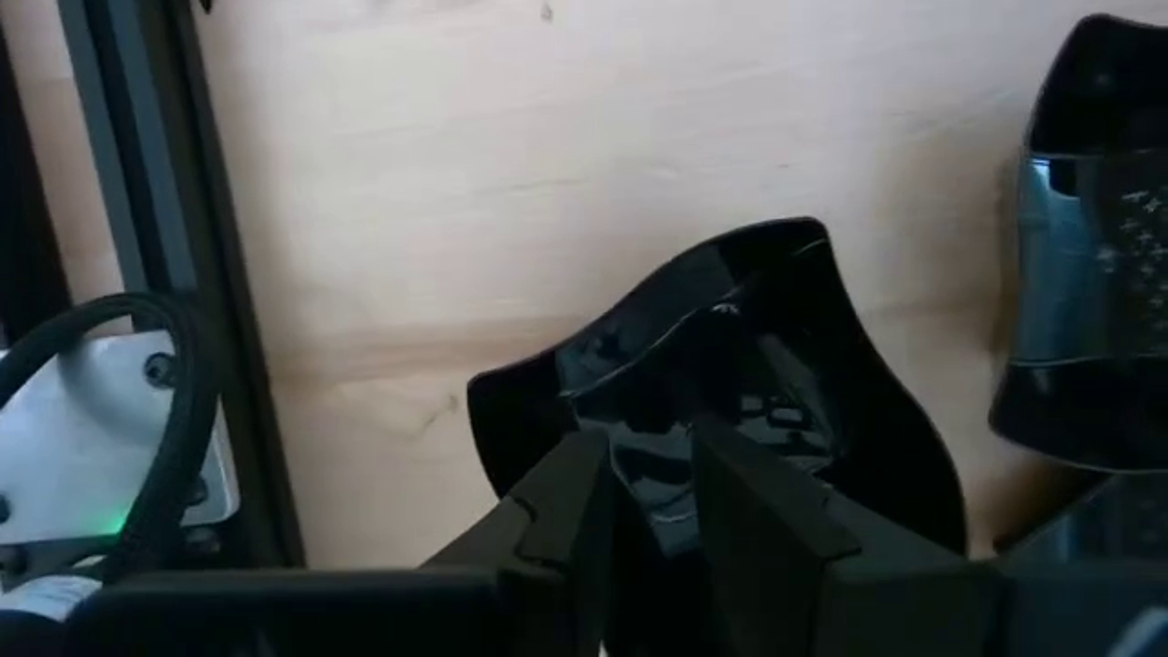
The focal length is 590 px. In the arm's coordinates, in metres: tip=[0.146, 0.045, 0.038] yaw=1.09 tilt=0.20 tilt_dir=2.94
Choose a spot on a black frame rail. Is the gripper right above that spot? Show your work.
Black frame rail: at (165, 274)
Spot straight below the gripper: (640, 404)
Gap right in the image ≈ -0.118 m
Gap up in the image ≈ 0.027 m
Image right, in the arm's axes = (cos(yaw), sin(yaw)) = (cos(1.09), sin(1.09)) = (0.462, 0.887)
Image up, in the arm's axes = (-sin(yaw), cos(yaw)) = (-0.887, 0.462)
Move = gap right × image right + gap up × image up = -0.118 × (0.462, 0.887) + 0.027 × (-0.887, 0.462) = (-0.078, -0.092) m
New position = tip + move = (0.146, 0.045) + (-0.078, -0.092) = (0.068, -0.047) m
Length of the move = √((-0.078)² + (-0.092)²) = 0.121 m
Lined up (within 0.02 m)? 0.121 ≥ 0.02, so no
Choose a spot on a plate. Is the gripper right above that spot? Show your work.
Plate: at (659, 455)
Spot straight below the gripper: (640, 404)
Gap right in the image ≈ 0.004 m
Gap up in the image ≈ -0.012 m
Image right, in the arm's axes = (cos(yaw), sin(yaw)) = (cos(1.09), sin(1.09)) = (0.462, 0.887)
Image up, in the arm's axes = (-sin(yaw), cos(yaw)) = (-0.887, 0.462)
Move = gap right × image right + gap up × image up = 0.004 × (0.462, 0.887) + (-0.012) × (-0.887, 0.462) = (0.012, -0.002) m
New position = tip + move = (0.146, 0.045) + (0.012, -0.002) = (0.158, 0.043) m
Length of the move = √(0.012² + (-0.002)²) = 0.012 m
Lined up (within 0.02 m)? 0.012 < 0.02, so yes
